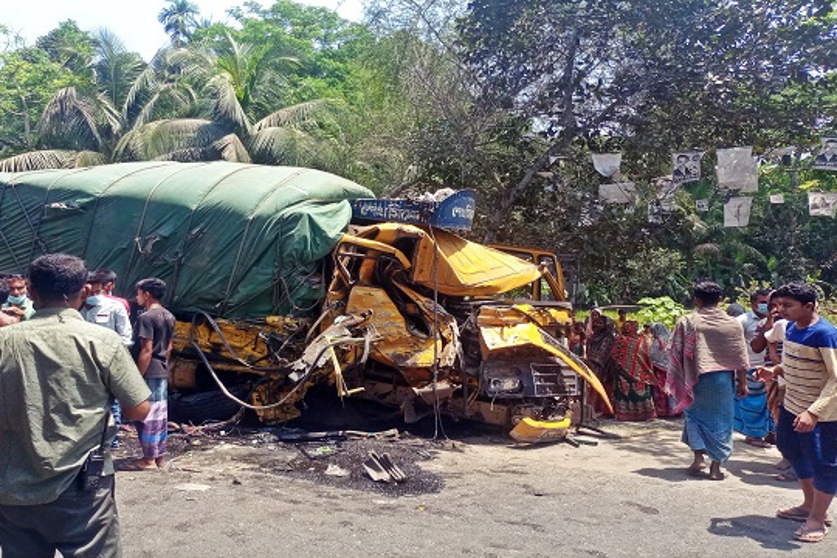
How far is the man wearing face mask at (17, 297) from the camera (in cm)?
671.9
